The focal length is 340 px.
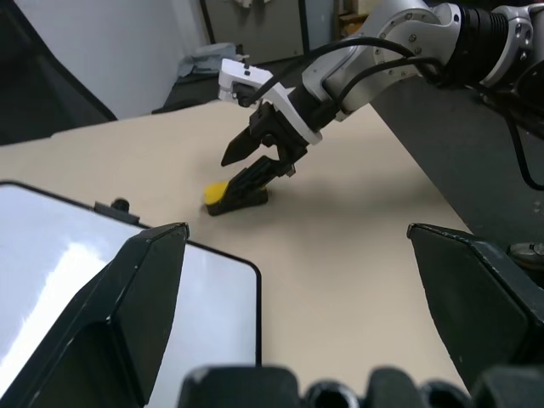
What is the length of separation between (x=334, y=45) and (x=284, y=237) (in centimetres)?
16.9

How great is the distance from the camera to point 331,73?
0.943 ft

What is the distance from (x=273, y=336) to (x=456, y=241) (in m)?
0.182

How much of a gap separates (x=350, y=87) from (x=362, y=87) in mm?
35

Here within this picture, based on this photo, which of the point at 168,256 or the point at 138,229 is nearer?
the point at 168,256

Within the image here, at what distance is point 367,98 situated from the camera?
11.77 inches

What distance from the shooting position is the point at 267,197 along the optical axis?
0.366 metres

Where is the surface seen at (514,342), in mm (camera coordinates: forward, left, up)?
(62, -45, -25)

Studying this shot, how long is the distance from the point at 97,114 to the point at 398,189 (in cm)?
81.2

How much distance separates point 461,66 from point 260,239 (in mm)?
226

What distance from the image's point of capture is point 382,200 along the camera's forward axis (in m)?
0.342

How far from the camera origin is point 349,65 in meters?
0.279

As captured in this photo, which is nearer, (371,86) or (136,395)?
(136,395)

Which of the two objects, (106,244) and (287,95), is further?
(287,95)

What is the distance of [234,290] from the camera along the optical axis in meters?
0.243

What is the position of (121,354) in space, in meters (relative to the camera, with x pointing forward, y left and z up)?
(0.062, 0.028, -0.028)

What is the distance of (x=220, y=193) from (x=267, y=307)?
0.154 m

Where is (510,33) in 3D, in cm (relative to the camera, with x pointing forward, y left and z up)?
(25.6, -18.5, 13.4)

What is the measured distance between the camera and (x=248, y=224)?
0.342 m

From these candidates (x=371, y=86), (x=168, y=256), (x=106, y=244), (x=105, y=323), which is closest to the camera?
(x=105, y=323)

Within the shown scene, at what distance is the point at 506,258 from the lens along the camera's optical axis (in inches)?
2.81

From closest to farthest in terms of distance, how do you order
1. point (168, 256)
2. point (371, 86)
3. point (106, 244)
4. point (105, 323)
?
point (105, 323) < point (168, 256) < point (106, 244) < point (371, 86)

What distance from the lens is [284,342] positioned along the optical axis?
23.0cm
